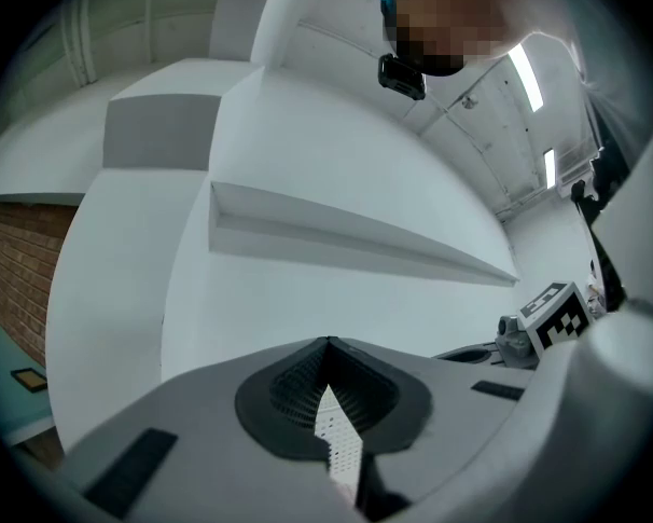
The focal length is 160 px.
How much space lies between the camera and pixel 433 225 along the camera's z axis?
77.1 cm

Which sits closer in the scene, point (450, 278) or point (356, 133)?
point (356, 133)

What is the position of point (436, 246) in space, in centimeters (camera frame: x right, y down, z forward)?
(61.9, -8.3, 81.1)

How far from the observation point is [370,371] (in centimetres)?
6.5

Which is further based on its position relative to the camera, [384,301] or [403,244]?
[403,244]

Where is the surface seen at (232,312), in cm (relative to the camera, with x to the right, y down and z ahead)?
(-28.0, 15.2, 43.2)

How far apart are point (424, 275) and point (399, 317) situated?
34.3cm

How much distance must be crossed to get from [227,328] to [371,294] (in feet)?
1.78

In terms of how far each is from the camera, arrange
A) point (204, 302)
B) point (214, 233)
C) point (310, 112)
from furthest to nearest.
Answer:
point (310, 112), point (214, 233), point (204, 302)

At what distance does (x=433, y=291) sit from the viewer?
87.0 cm

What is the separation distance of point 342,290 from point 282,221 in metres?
0.34

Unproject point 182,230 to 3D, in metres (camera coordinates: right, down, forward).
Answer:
(-0.306, -0.066, 0.274)

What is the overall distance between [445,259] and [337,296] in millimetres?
924

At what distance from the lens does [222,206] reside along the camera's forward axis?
47.0 cm

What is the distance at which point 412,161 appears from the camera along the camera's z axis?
0.98m

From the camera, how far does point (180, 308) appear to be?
11.07 inches

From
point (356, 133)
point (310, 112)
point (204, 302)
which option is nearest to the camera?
point (204, 302)

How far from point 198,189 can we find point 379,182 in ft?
2.23

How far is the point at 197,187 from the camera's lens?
1.028 feet

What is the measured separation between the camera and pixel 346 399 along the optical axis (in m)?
0.08

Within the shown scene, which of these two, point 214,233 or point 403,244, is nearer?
point 214,233

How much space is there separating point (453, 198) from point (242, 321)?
165.8cm

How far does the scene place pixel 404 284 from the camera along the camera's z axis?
2.541 ft
